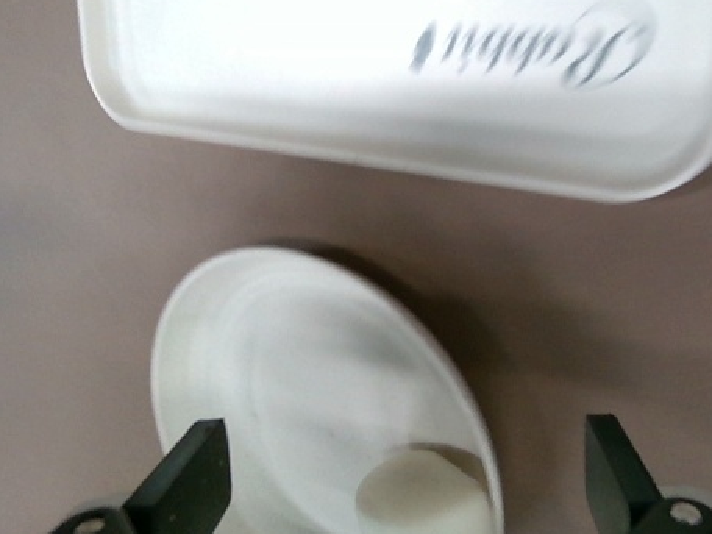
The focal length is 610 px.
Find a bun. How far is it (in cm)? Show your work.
Pixel: (420, 503)
Opposite edges: (358, 513), (489, 513)
Apparent span = 489 - 358 = 131 px
Physical span ≈ 5.3 cm
Depth = focal length × physical span / apparent span = 610 × 5.3 / 131 = 24.7 cm
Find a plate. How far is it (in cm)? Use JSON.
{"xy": [280, 377], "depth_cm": 29.4}
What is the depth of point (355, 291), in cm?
25.7
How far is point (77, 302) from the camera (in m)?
0.373
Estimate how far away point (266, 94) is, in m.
0.266
